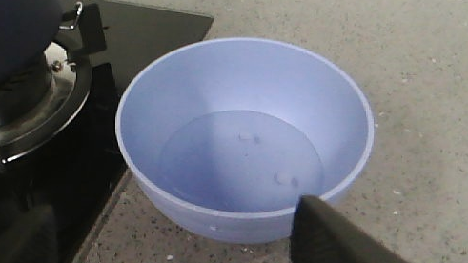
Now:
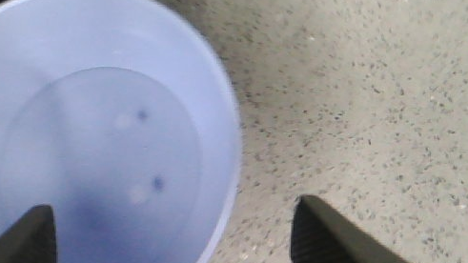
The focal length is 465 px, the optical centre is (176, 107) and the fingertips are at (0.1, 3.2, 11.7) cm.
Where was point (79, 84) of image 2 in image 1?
[229, 116]
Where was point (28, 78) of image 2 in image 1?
[197, 103]
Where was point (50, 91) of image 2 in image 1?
[207, 118]
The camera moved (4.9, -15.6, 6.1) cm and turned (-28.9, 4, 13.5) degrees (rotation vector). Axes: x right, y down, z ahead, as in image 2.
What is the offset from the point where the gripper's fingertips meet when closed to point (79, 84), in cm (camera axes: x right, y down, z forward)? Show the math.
Match in image 1: (229, 116)
Lens distortion: small
With the camera's turn undone = (229, 116) rotated by (28.9, -4, -13.5) degrees = (171, -146)
Parallax in y = -146 - 84 = -230 px
Pixels from centre = -146 - 107 = -253 px
Depth = (focal length * move down - pixels from centre * move ahead) / parallax = (465 * (-15.6) - (-253) * 6.1) / (-230) = (-7254 - (-1543.3)) / (-230) = -5710.7 / (-230) = 24.8 cm
Right of the camera = (x - centre x) * depth / focal length = (79 - 176) * 24.8 / 465 = -5.2 cm
Down from the camera = (y - centre y) * depth / focal length = (84 - 107) * 24.8 / 465 = -1.2 cm
Offset = (right, down, depth) - fingertips = (-5.2, -1.2, 24.8) - (0.1, 3.2, 11.7) = (-5.3, -4.4, 13.1) cm
Between the fingers? no
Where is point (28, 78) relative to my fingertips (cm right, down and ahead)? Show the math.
Match in image 1: (197, 103)
Lens distortion: small
With the camera's turn undone = (197, 103) rotated by (28.9, -4, -13.5) degrees = (132, -154)
Parallax in y = -154 - 78 = -232 px
Pixels from centre = -154 - 107 = -261 px
Depth = (focal length * move down - pixels from centre * move ahead) / parallax = (465 * (-15.6) - (-261) * 6.1) / (-232) = (-7254 - (-1592.1)) / (-232) = -5661.9 / (-232) = 24.4 cm
Right of the camera = (x - centre x) * depth / focal length = (28 - 176) * 24.4 / 465 = -7.8 cm
Down from the camera = (y - centre y) * depth / focal length = (78 - 107) * 24.4 / 465 = -1.5 cm
Offset = (right, down, depth) - fingertips = (-7.8, -1.5, 24.4) - (0.1, 3.2, 11.7) = (-7.9, -4.7, 12.7) cm
Between the fingers? no
